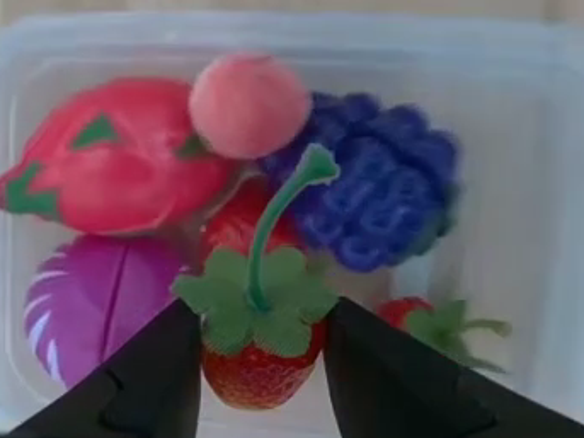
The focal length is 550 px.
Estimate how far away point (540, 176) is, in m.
0.18
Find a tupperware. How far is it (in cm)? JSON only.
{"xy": [516, 82], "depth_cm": 17.9}
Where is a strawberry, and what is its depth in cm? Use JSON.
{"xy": [264, 302], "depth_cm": 9.8}
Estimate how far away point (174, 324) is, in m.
0.09
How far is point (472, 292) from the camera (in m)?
0.19
